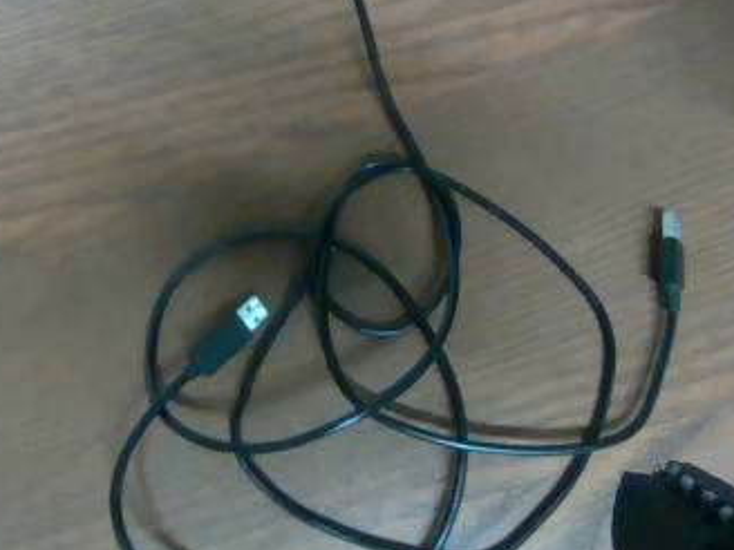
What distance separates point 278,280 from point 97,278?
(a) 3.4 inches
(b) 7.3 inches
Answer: (a)
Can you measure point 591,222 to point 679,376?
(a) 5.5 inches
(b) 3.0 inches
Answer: (b)
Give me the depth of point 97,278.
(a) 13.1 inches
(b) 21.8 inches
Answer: (a)
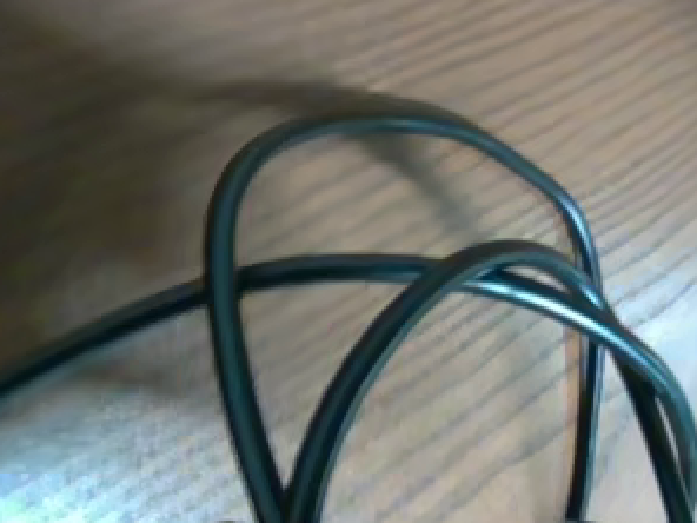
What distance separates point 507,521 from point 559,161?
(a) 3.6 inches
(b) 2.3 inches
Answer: (a)
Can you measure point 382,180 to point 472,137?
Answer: 1.0 inches.
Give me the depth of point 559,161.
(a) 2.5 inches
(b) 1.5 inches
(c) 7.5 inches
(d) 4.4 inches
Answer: (c)
